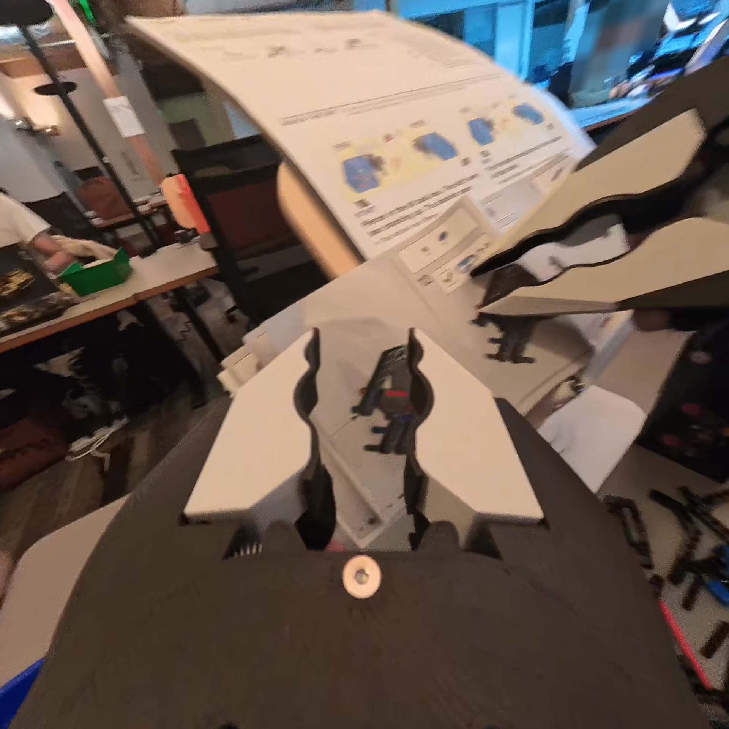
which farther the point at (336, 131) vs the point at (483, 476)	point at (336, 131)
depth at the point at (82, 250) (centimetres)	177
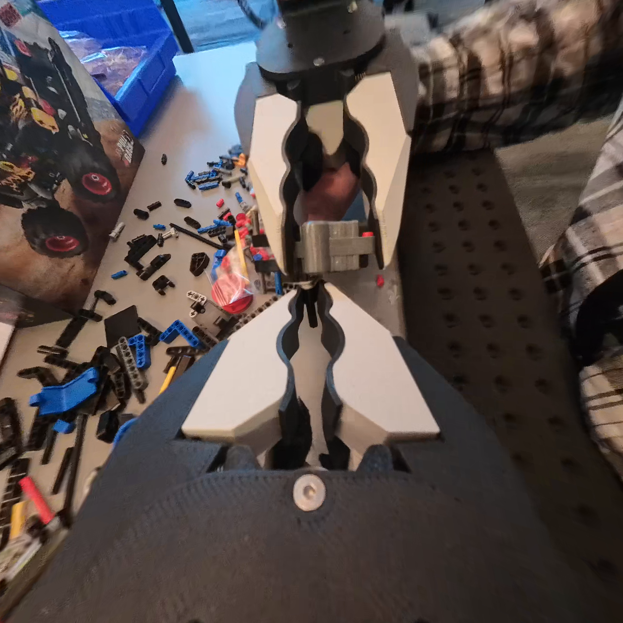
which farther the point at (261, 141) vs the point at (18, 518)	point at (18, 518)
depth at the point at (607, 590) (centimetres)	12
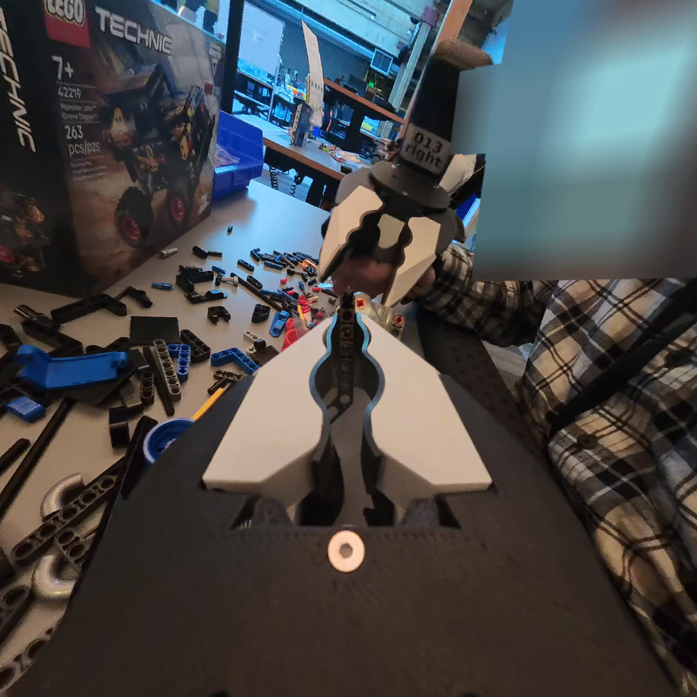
which farther the point at (287, 663) vs the point at (226, 173)	point at (226, 173)
depth at the point at (126, 286) (centimetres)	26
